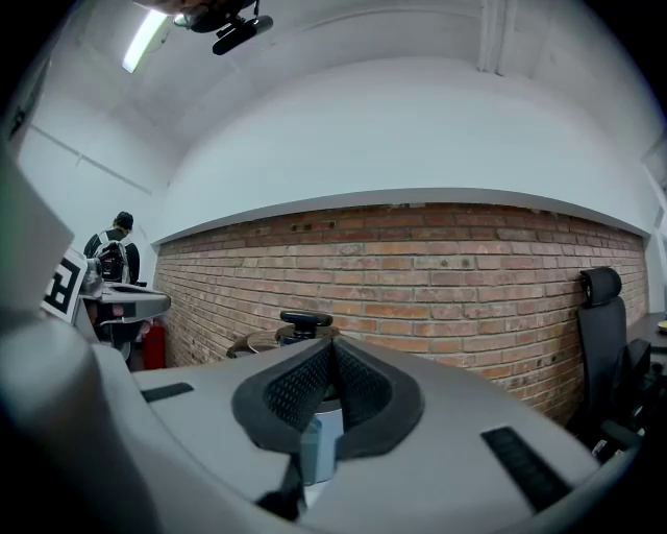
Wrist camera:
Distance from camera: which is greater, point (328,222) or point (390,360)? Point (328,222)
What's the depth to point (381,341)? Answer in cm. About 51.1 centimeters
I'm trying to figure out how much farther back point (325,158) is than point (404,304). Any idea? Answer in cm. About 8.0 centimeters
